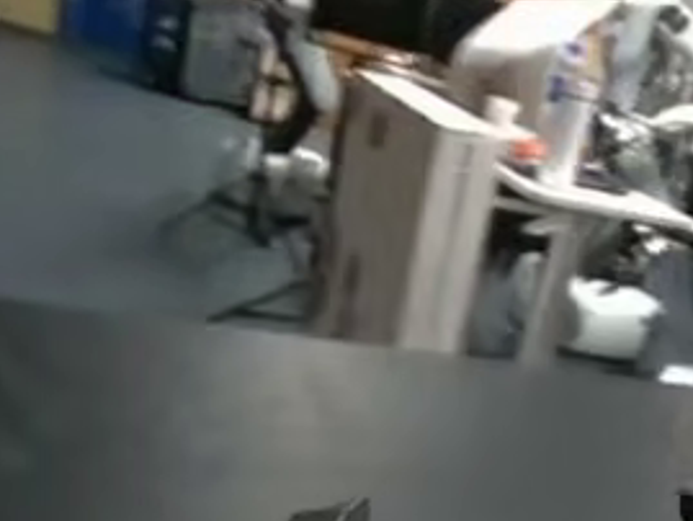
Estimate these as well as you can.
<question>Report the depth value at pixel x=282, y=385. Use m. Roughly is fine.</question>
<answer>0.6</answer>
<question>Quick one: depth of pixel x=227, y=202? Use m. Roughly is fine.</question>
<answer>3.9</answer>
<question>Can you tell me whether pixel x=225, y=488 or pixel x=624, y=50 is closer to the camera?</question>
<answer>pixel x=225, y=488</answer>
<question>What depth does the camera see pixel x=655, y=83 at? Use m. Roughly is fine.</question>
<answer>2.8</answer>
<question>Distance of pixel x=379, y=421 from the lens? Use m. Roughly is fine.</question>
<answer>0.5</answer>
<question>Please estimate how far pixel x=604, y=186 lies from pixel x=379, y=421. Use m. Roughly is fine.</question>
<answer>1.2</answer>
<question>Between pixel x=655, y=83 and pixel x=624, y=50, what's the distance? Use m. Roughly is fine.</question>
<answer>0.2</answer>
